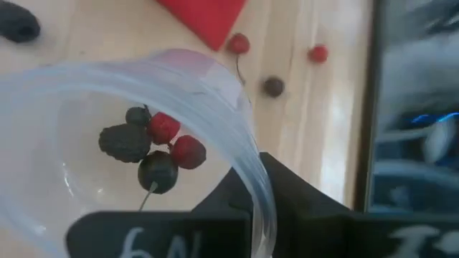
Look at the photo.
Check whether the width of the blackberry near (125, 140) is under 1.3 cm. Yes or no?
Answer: No
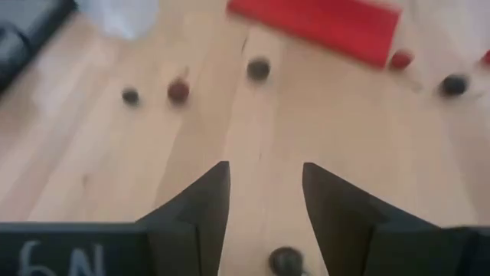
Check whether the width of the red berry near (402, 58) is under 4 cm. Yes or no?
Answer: Yes
